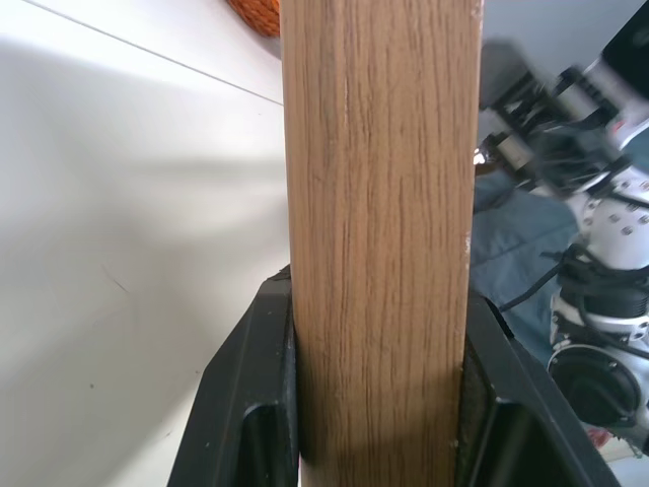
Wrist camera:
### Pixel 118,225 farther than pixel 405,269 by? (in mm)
125 mm

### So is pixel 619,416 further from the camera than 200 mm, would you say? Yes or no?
yes

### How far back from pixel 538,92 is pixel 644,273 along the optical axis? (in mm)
79 mm

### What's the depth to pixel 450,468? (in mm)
66 mm

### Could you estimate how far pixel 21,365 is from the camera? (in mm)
129 mm

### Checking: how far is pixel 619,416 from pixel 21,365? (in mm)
363 mm

